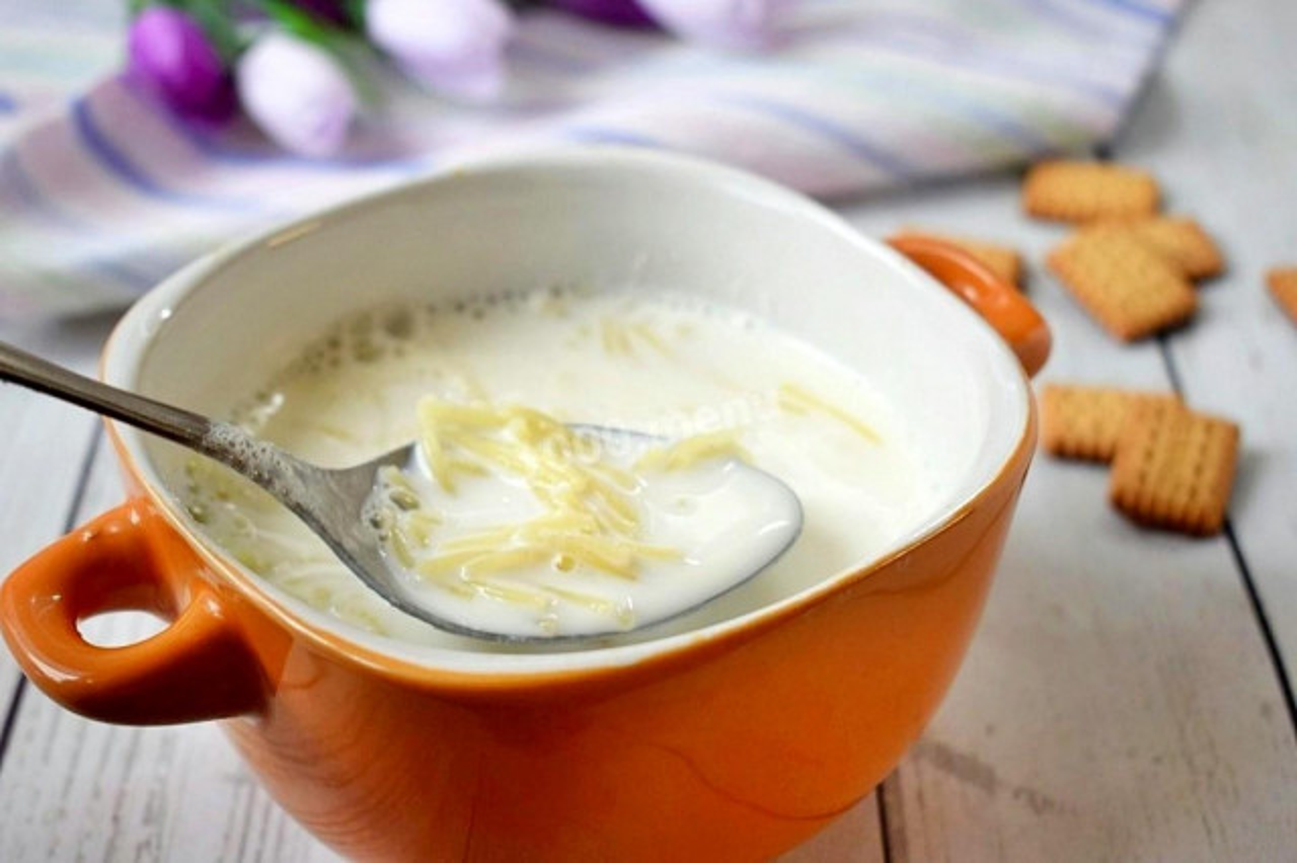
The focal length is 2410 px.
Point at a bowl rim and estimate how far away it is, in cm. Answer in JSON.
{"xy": [521, 665], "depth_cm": 29.1}
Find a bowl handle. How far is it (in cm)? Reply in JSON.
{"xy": [983, 296], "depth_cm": 37.2}
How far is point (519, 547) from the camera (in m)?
0.335
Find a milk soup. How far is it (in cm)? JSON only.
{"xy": [572, 485], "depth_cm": 34.4}
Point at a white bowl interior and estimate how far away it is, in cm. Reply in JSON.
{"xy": [592, 248], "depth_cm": 40.5}
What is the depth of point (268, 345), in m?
0.383
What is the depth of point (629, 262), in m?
0.406
